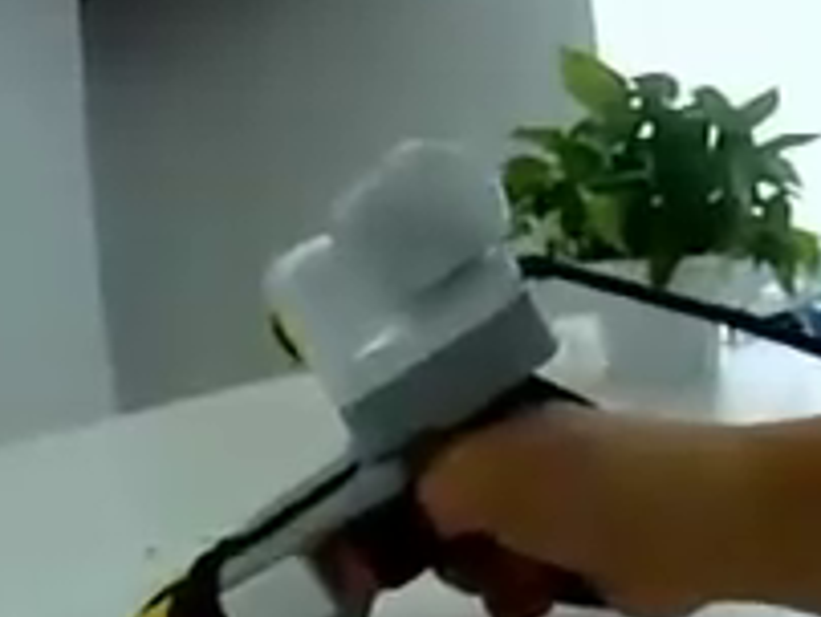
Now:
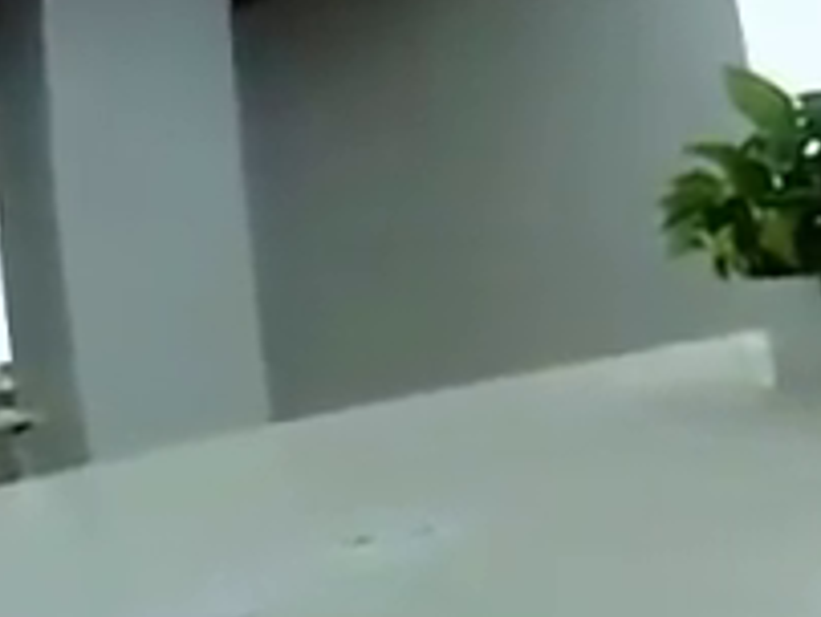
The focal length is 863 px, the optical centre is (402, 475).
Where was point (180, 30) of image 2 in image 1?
[29, 17]
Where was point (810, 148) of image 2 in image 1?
[643, 130]
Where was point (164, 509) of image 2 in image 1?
out of view
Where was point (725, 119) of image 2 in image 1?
[558, 103]
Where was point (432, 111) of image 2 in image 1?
[280, 96]
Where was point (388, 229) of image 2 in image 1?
[234, 215]
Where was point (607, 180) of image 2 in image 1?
[454, 163]
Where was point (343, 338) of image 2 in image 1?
[191, 327]
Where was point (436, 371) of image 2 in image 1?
[284, 357]
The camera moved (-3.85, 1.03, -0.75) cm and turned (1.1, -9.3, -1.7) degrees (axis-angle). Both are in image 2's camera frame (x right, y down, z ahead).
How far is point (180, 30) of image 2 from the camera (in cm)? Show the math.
Match in image 1: (29, 17)
Lens distortion: too large to triangulate
Estimated depth ~ 249.1 cm
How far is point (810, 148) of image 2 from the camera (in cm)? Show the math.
Match in image 1: (643, 130)
Lens distortion: too large to triangulate
Estimated depth ~ 81.8 cm
